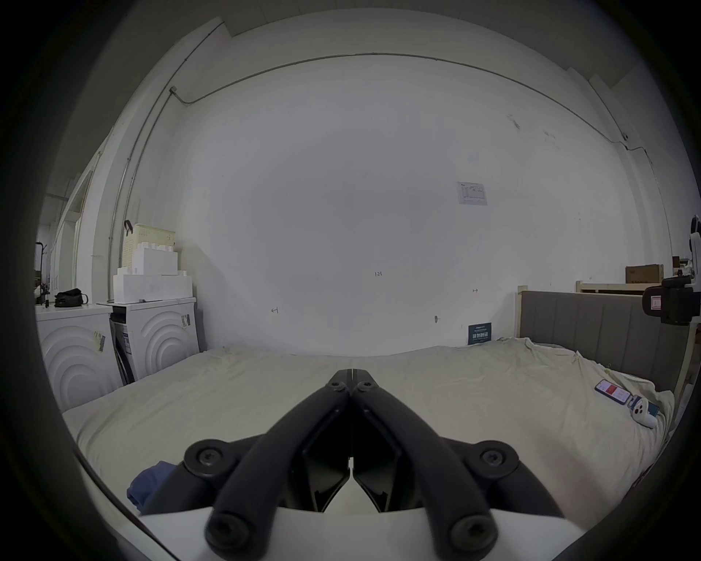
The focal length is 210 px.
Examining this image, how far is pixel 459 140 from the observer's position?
113.3 cm

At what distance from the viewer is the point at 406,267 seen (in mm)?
1162

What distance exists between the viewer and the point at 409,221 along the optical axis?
116.3 centimetres

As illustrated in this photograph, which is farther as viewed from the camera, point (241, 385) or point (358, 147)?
point (358, 147)

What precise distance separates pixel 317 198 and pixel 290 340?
2.936 feet

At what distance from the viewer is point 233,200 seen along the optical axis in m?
1.258

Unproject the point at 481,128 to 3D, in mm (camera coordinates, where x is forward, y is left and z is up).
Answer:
(1115, -1022, 1199)

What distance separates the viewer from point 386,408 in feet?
0.235

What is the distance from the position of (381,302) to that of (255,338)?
0.843m

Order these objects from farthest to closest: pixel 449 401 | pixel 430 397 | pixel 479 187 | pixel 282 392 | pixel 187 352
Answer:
pixel 479 187 > pixel 187 352 > pixel 282 392 > pixel 430 397 > pixel 449 401

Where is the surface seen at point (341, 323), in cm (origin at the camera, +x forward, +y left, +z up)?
(118.3, 5.7, -24.8)

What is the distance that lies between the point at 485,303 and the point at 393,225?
0.756 m

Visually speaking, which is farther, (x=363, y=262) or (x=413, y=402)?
(x=363, y=262)

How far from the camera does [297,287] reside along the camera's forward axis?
1.210 metres

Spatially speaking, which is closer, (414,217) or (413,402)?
(413,402)

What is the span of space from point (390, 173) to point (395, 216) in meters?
0.289

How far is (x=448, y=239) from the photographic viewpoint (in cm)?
114.4

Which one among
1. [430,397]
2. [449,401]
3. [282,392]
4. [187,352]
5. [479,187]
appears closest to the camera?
[449,401]

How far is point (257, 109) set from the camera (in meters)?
1.262

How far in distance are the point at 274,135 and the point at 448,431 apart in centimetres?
190.4

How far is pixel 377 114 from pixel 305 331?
5.186 feet

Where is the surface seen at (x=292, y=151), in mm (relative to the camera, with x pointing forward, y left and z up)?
(1226, 407, 908)

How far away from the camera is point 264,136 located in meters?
1.248
